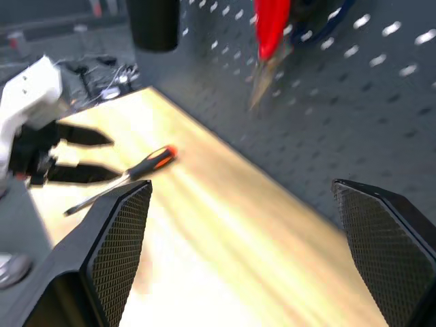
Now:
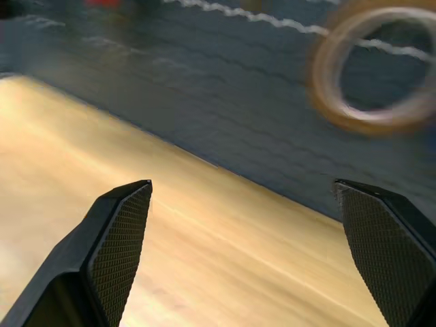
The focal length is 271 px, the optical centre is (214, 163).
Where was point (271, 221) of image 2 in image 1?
hidden
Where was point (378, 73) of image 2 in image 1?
out of view
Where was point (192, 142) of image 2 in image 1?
[307, 182]
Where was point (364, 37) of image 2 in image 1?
out of view
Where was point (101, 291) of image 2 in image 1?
on the gripper
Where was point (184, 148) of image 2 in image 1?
[295, 186]
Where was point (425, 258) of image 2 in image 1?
on the gripper
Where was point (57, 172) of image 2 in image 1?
[167, 187]
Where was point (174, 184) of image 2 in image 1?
[280, 230]
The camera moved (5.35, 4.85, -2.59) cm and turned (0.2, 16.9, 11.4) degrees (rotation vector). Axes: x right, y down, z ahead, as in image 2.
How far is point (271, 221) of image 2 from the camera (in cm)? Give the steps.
Match in image 1: hidden, so can't triangulate
Depth by eye ≈ 34.6 cm
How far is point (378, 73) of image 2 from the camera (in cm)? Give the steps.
Match in image 1: out of view, so can't triangulate
Depth by eye ≈ 23.9 cm
